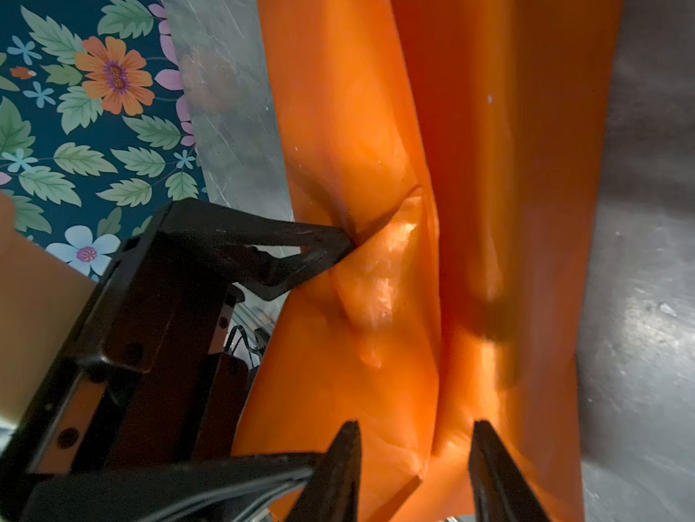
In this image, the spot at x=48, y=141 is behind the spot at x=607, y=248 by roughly 47.4 centimetres.
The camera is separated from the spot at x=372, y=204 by 12.8 centimetres.
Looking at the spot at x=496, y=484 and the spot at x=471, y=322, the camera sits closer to the spot at x=496, y=484.
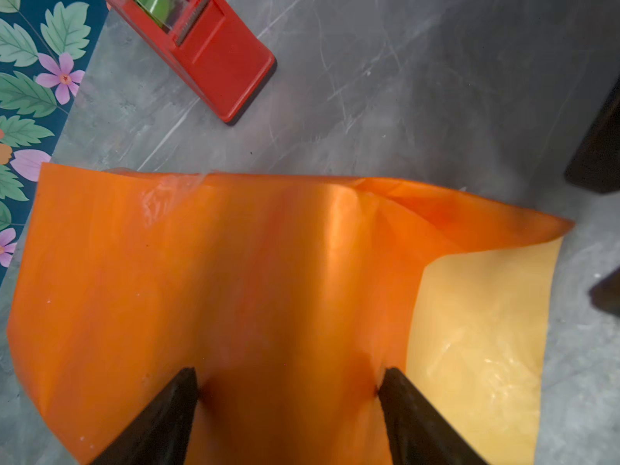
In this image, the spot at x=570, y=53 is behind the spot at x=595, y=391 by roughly 2.5 centimetres.
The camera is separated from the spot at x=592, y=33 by 13.7 centimetres.
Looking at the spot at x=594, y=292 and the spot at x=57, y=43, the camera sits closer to the spot at x=594, y=292.
